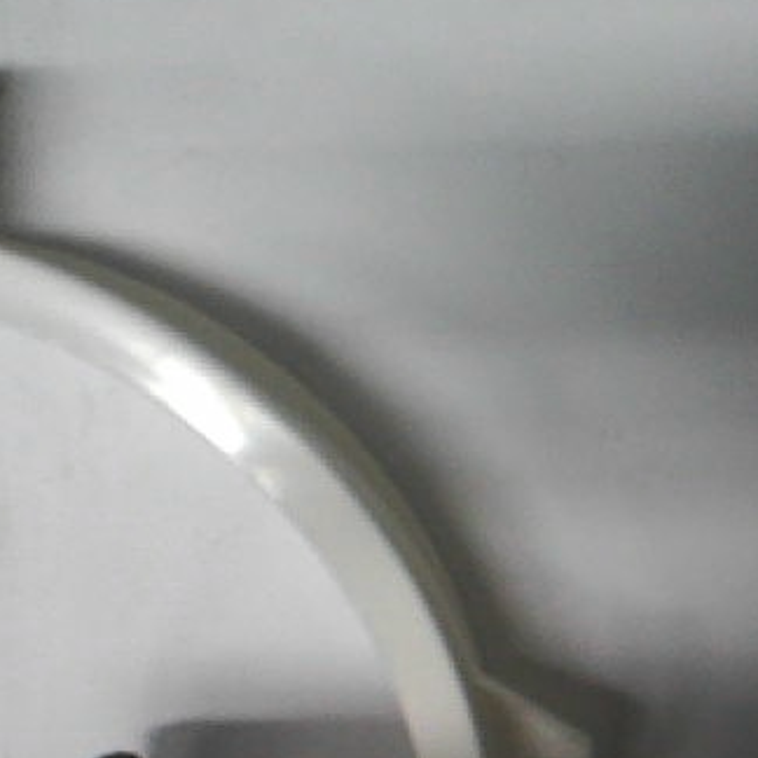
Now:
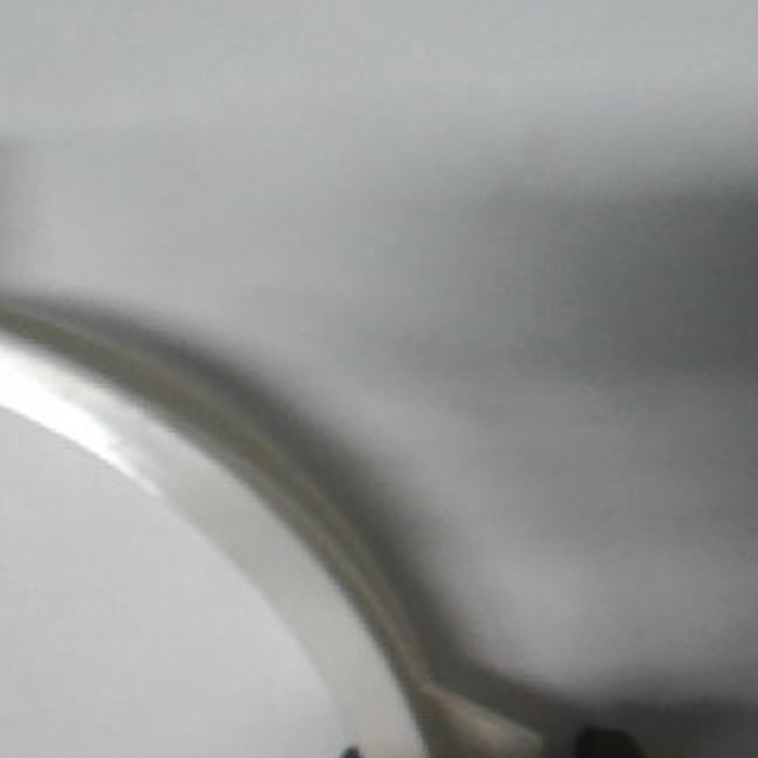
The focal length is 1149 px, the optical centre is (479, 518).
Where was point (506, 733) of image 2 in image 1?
moved
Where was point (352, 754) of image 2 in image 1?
on the gripper
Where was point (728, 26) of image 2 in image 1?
out of view
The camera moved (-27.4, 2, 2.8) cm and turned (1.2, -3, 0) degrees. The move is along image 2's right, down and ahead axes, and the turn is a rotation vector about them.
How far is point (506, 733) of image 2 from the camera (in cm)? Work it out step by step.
Match in image 1: it moved, so can't triangulate
Depth by eye ≈ 11.1 cm
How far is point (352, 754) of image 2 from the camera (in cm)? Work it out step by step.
Match in image 1: it moves with the camera, so can't triangulate
Depth by eye ≈ 11.0 cm
